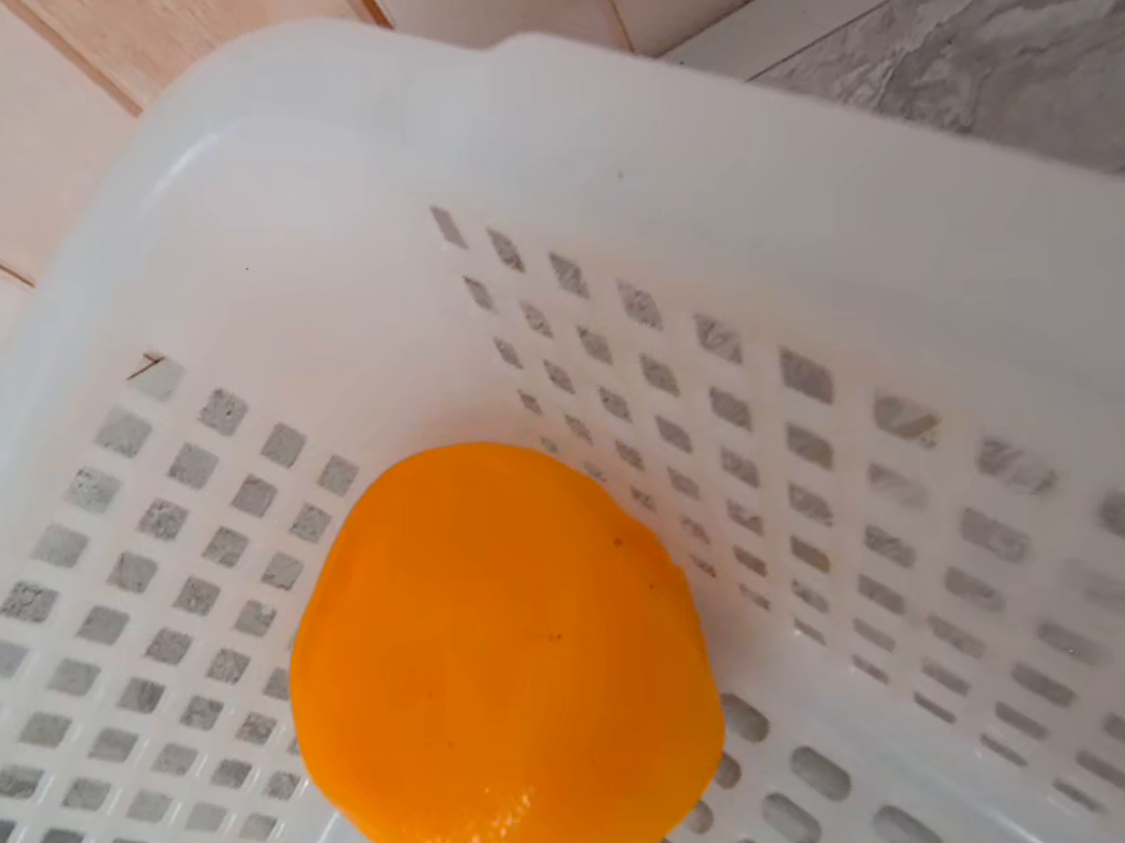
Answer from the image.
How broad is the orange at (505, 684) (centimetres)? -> 7.2 centimetres.
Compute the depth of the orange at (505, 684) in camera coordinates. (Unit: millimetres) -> 137 millimetres.
